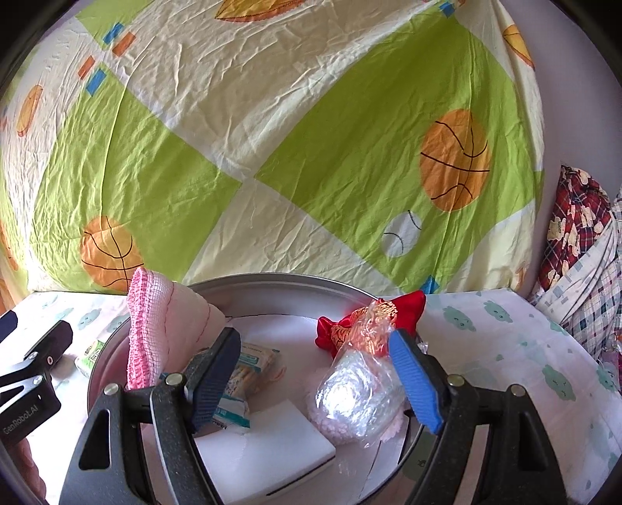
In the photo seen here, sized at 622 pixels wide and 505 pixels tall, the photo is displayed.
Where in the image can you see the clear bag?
[358, 400]

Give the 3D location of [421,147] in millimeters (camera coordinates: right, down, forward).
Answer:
(150, -168, 278)

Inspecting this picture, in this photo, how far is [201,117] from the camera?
222 mm

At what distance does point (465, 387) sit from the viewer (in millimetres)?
64

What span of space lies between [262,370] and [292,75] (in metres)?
0.32

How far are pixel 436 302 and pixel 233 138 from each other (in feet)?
1.21

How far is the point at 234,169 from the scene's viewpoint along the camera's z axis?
26.1cm

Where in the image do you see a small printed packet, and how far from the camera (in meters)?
(248, 365), 0.170 meters

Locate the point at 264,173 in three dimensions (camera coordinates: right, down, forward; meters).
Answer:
(-0.060, -0.116, 0.275)

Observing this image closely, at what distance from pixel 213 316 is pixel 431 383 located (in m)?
0.18

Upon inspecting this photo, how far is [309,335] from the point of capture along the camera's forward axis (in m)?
0.27

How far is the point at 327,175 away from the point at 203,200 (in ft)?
0.54

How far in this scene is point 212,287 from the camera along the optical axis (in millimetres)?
262

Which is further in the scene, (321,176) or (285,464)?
(321,176)

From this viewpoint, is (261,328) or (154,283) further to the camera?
(261,328)

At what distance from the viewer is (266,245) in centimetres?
32.9

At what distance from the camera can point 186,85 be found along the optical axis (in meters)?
0.20

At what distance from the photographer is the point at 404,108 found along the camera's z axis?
25.7 centimetres

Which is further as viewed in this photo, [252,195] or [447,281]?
[447,281]
